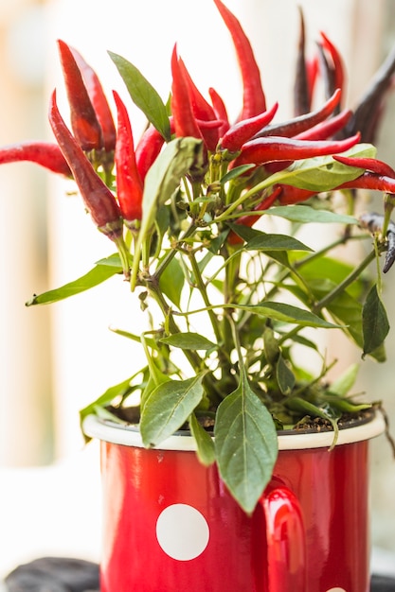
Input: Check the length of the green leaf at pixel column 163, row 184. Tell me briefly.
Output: 4.2 centimeters, roughly.
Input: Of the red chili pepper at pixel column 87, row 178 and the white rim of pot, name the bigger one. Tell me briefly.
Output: The white rim of pot, I'd say.
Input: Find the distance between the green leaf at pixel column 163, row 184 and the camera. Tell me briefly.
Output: About 26.8 centimeters from the camera.
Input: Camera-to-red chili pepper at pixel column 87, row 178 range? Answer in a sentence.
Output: The camera is 30.0 centimeters from the red chili pepper at pixel column 87, row 178.
